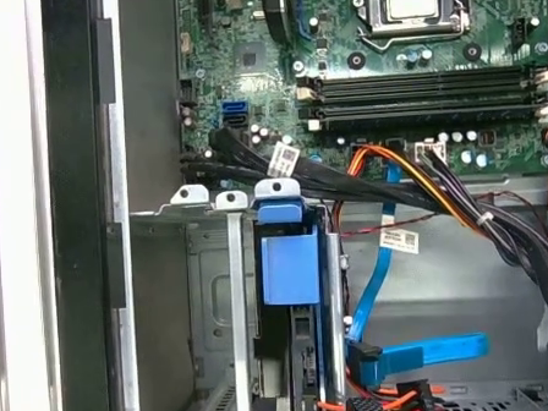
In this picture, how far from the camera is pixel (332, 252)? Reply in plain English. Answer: The distance between the camera and pixel (332, 252) comes out to 7.6 inches.
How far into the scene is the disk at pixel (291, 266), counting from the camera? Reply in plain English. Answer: The disk at pixel (291, 266) sits 7.3 inches from the camera.
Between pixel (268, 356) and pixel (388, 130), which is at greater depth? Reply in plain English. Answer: In terms of distance to the camera, between pixel (268, 356) and pixel (388, 130) the larger belongs to pixel (388, 130).
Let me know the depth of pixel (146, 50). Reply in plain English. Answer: The distance from the camera to pixel (146, 50) is 10.7 inches.
